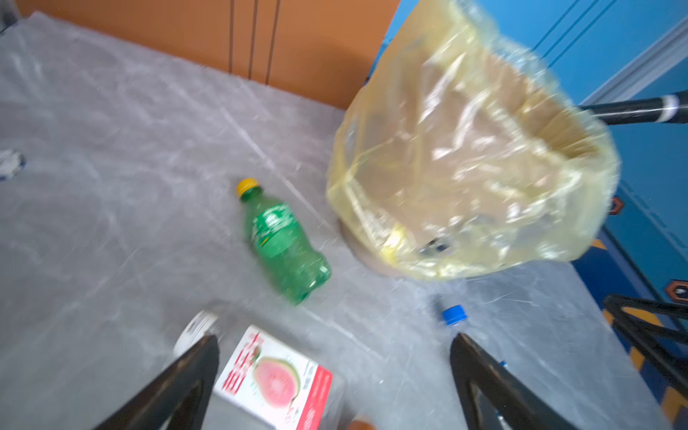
Q1. If you measured from the camera, how much farther would the spot at pixel (506, 55) be than the spot at pixel (519, 195)? Use a full sentence.
A1. Measured from the camera, the spot at pixel (506, 55) sits behind the spot at pixel (519, 195) by 0.128 meters.

Q2. Estimate the camera's range to the spot at pixel (546, 315). Use a full sentence.
A2. The photo places the spot at pixel (546, 315) at a depth of 0.450 meters.

Q3. How far back from the lens is the spot at pixel (55, 415)? Use a full sentence.
A3. The distance between the lens and the spot at pixel (55, 415) is 0.189 meters.

Q4. Estimate the camera's range to the spot at pixel (72, 212). Use a full sentence.
A4. The depth at the spot at pixel (72, 212) is 0.263 meters.

Q5. Please estimate how far the spot at pixel (55, 415) lies from the spot at pixel (546, 315). Use a full sentence.
A5. The straight-line distance between the spot at pixel (55, 415) and the spot at pixel (546, 315) is 0.668 meters.

Q6. If you measured straight from the spot at pixel (361, 139) to the spot at pixel (519, 195) with a ruler, what would you get? Use a full sentence.
A6. The segment joining the spot at pixel (361, 139) and the spot at pixel (519, 195) has a length of 0.125 meters.

Q7. Not the pixel distance, the real one: how far is the spot at pixel (506, 55) from the spot at pixel (72, 212)? Use a full sentence.
A7. distance from the spot at pixel (506, 55) to the spot at pixel (72, 212) is roughly 0.521 meters

Q8. Given the spot at pixel (534, 151) and the spot at pixel (361, 139), return the one closer to the camera. Use a full sentence.
A8. Of the spot at pixel (534, 151) and the spot at pixel (361, 139), the shallower in depth is the spot at pixel (534, 151).

